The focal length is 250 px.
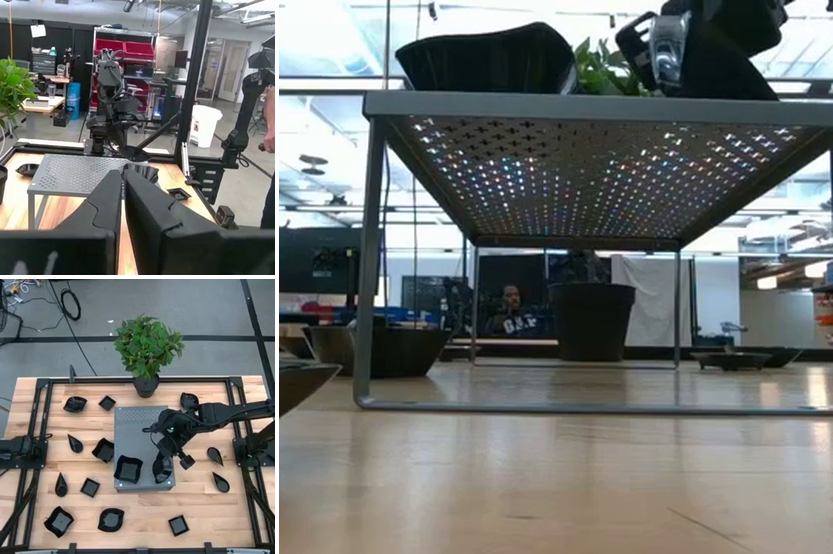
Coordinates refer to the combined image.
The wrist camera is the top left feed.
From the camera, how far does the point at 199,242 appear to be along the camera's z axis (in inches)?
1.96

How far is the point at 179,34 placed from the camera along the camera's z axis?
15.690ft

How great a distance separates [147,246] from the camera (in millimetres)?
75

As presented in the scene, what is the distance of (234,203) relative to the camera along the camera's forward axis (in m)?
2.648

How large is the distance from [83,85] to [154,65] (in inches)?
52.99

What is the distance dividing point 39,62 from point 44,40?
0.416 metres

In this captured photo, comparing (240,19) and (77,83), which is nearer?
(77,83)

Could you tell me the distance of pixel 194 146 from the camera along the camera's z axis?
13.641ft

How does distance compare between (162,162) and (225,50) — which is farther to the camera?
(225,50)

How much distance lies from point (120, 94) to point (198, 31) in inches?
20.04

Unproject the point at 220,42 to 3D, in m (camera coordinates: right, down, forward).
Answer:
(1.639, -1.914, 5.266)

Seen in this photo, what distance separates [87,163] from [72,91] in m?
3.614

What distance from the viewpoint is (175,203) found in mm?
76

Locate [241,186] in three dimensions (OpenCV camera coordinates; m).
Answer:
(1.189, 0.573, 3.049)

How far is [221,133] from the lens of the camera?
4.492 metres

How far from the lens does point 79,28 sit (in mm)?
4371

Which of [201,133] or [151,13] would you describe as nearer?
[201,133]

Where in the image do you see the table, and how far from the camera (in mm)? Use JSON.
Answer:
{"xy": [76, 175], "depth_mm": 623}
